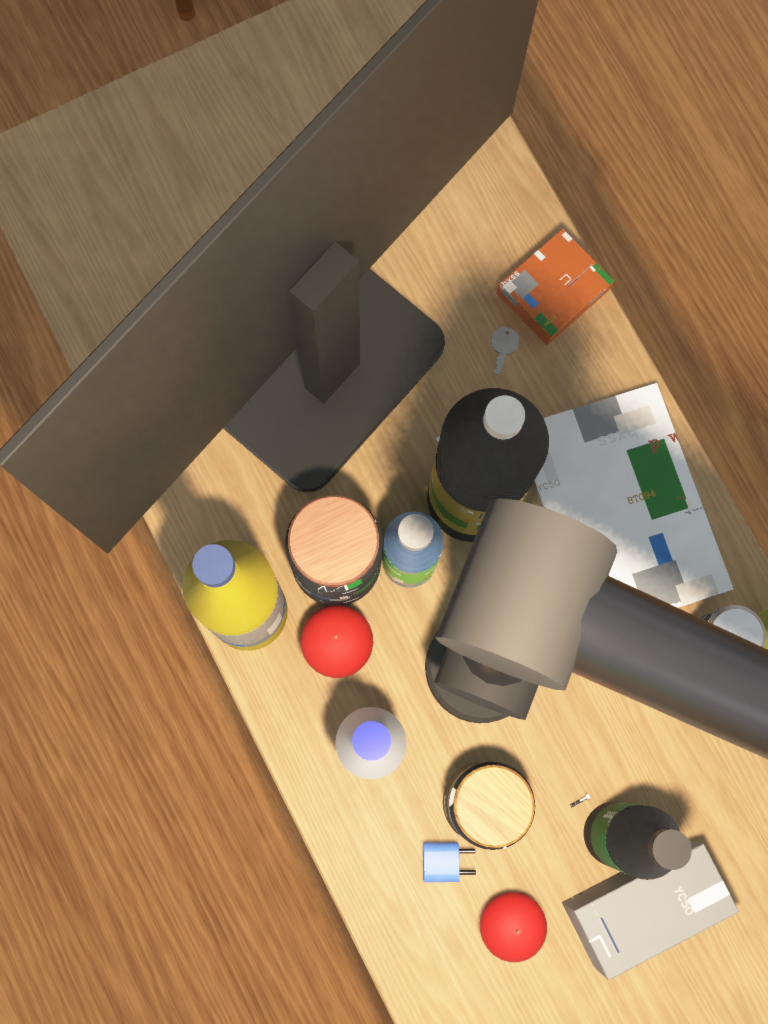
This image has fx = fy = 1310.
Could you estimate how far the bottle at (x=371, y=743) is from the camera? 1.01 meters
Depth of point (x=540, y=33) from the viewer? 2.12 meters
What's the depth of the jar at (x=334, y=550) in this frame? 1.14 meters
From the camera's point of view, is point (x=666, y=178) or point (x=389, y=381) farther away? point (x=666, y=178)
Please give distance of the jar at (x=334, y=550) from the bottle at (x=371, y=743). 0.20 meters
How far do you reckon point (x=316, y=421) is from point (x=495, y=765)? 0.39 meters
